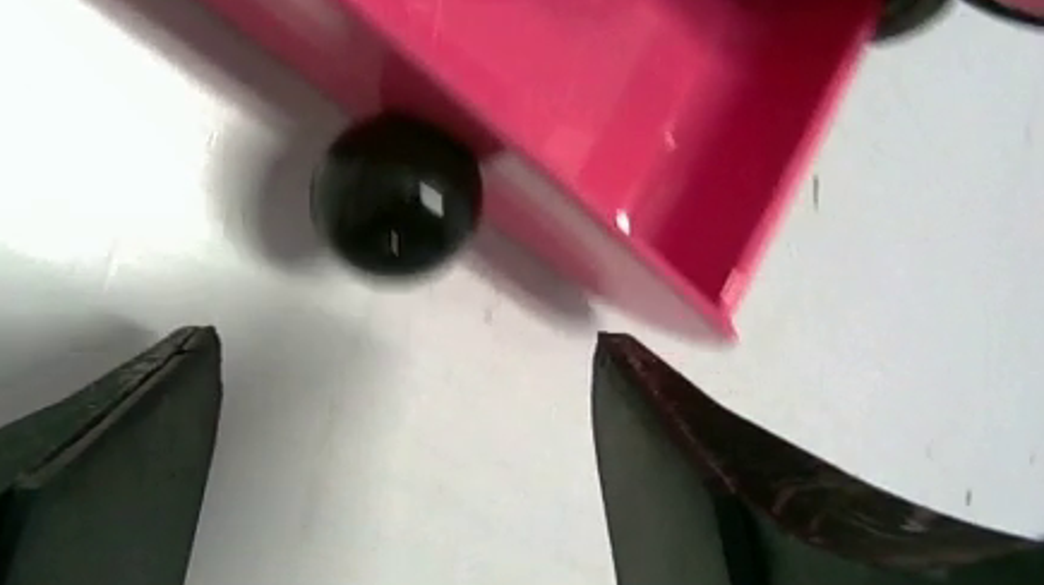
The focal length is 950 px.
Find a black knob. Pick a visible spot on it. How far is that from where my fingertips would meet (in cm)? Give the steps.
Where the fingertips would meet: pixel (401, 352), depth ~ 14.9 cm
Black knob: pixel (397, 188), depth ~ 15.5 cm
Ahead = object depth - fingertip depth = 15.5 - 14.9 = 0.6 cm
Right of the fingertips ~ -0.1 cm
Down from the fingertips ~ -2.6 cm
Total distance = sqrt(ahead**2 + right**2 + down**2) = sqrt(0.6**2 + (-0.1)**2 + (-2.6)**2) = 2.7 cm
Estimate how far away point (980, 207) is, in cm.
38.5
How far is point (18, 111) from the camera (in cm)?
14.8
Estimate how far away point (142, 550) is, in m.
0.11
